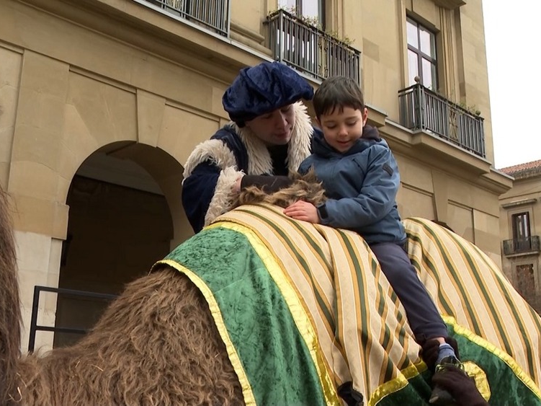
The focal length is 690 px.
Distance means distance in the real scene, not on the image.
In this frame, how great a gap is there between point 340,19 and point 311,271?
10.6 meters

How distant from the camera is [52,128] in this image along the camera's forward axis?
780 centimetres

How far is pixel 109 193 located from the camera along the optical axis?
1214 centimetres

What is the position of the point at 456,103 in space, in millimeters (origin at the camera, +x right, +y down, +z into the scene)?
(4040, -2161, 14866)

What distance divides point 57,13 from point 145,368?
22.6 feet

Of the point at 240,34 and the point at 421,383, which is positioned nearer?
the point at 421,383

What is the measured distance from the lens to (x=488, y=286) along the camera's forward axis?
10.6 feet

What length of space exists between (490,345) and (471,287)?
0.31 m

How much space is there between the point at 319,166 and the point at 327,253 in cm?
64

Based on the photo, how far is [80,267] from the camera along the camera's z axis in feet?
38.9

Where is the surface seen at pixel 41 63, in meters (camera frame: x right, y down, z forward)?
(-2.59, -1.57, 7.81)

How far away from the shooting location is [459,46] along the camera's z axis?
15899 millimetres

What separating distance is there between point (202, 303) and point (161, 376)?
31cm

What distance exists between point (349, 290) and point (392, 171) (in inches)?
30.1

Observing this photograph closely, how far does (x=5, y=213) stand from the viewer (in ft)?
5.75

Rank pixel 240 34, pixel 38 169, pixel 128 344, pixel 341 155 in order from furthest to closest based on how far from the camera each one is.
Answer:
pixel 240 34 > pixel 38 169 > pixel 341 155 > pixel 128 344

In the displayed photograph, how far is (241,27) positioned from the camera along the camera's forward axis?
400 inches

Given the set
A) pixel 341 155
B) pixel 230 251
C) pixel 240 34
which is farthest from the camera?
pixel 240 34

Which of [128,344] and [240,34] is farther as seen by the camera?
[240,34]

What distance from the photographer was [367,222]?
9.52ft

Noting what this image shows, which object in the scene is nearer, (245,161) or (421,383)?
(421,383)

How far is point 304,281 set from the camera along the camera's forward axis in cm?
248

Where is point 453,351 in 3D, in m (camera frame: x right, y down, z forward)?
(0.69, 0.56, 2.59)
